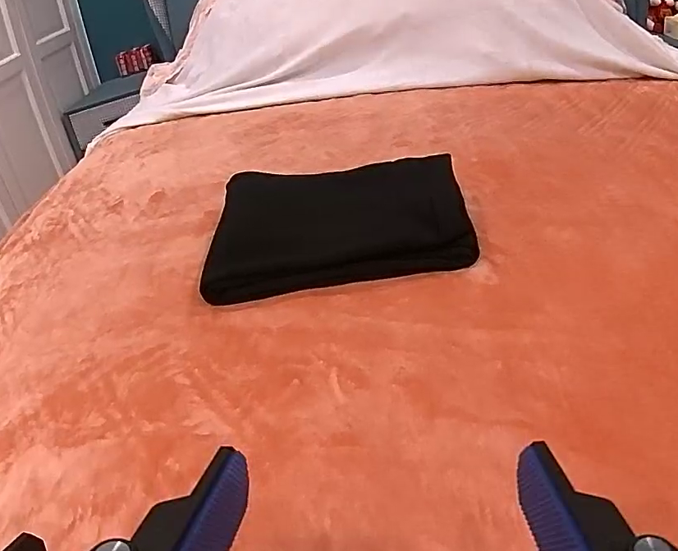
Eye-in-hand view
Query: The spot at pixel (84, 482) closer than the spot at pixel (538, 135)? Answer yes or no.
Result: Yes.
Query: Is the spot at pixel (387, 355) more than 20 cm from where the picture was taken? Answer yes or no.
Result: Yes.
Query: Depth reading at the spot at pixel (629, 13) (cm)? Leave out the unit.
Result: 149.4
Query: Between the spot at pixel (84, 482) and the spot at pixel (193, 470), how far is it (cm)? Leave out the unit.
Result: 11.3
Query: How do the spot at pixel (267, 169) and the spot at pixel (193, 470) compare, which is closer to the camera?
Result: spot at pixel (193, 470)
